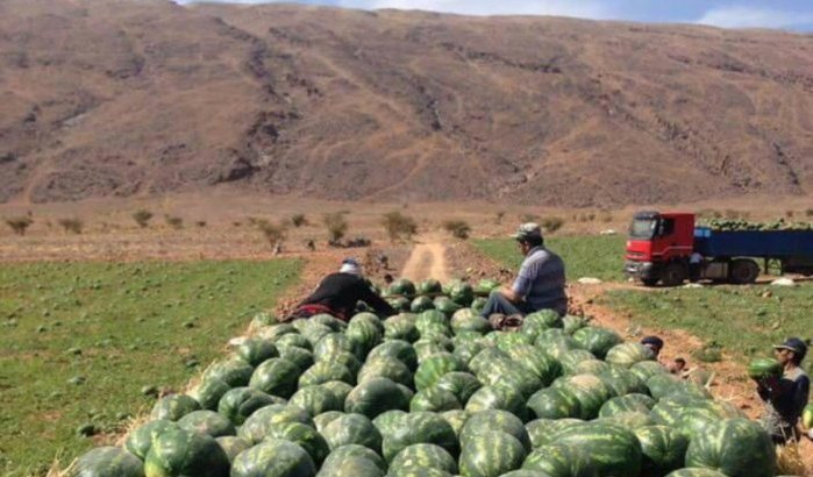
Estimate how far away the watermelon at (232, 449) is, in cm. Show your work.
Endpoints: (228, 459), (252, 443)
True size: about 20.5 cm
Size in the image = sqrt((252 - 228)^2 + (459 - 443)^2) = 29 px
Focal length: about 840 px
Distance from the camera = focal length * true size / size in the image = 840 * 20.5 / 29 = 593.8 cm
